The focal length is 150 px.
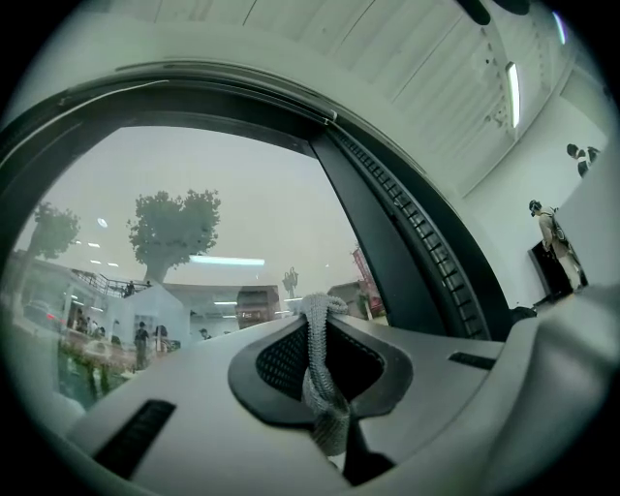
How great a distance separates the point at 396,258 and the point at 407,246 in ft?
0.06

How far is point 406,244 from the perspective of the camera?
149 mm

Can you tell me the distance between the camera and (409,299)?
13.4 centimetres

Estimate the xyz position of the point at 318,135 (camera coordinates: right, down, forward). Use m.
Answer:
(0.014, -0.299, 0.339)

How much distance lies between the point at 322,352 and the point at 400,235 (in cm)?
14.4

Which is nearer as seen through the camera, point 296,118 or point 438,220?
point 438,220

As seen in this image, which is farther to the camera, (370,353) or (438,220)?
(438,220)

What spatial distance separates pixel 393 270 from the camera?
0.15 meters

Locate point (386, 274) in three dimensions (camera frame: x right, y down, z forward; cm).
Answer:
(8.6, 3.4, 16.1)

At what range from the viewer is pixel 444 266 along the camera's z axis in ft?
0.37

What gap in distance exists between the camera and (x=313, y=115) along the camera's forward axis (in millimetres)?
293

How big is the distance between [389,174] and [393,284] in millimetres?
143

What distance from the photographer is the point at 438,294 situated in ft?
0.37

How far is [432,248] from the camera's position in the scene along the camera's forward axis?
0.415 ft

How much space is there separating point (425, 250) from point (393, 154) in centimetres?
16.2

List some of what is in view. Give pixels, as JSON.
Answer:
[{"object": "grey cloth", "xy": [325, 387]}]

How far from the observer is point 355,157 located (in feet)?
0.74

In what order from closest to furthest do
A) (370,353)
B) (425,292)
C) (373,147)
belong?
(370,353), (425,292), (373,147)
